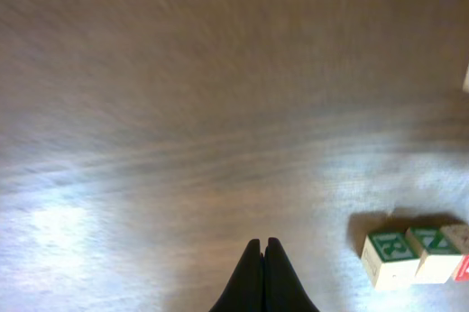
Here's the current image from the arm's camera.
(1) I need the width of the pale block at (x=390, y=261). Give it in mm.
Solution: approximately 42 millimetres
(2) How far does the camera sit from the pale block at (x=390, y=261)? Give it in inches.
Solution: approximately 8 inches
